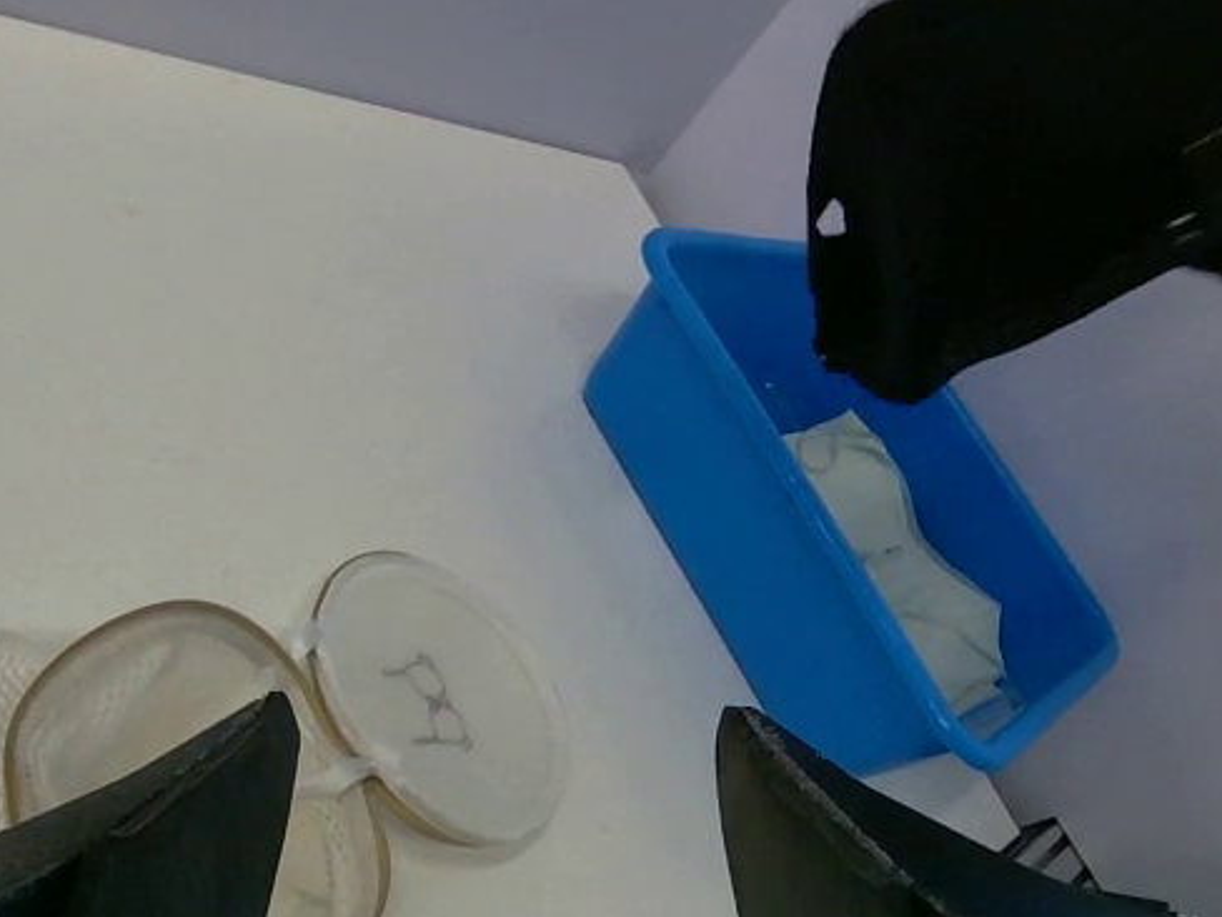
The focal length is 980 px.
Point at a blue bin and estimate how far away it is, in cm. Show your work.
Location: (709, 372)
Opposite edges: (647, 240), (1006, 763)
Size in pixels = √((1006 - 647)² + (763 - 240)²) = 634 px
Real size ≈ 38.1 cm
Distance from the camera = focal length × real size / size in pixels = 980 × 38.1 / 634 = 58.9 cm
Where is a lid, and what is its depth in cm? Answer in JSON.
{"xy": [431, 687], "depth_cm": 50.5}
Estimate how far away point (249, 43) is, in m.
0.66
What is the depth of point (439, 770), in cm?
47.4
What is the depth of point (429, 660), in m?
0.51
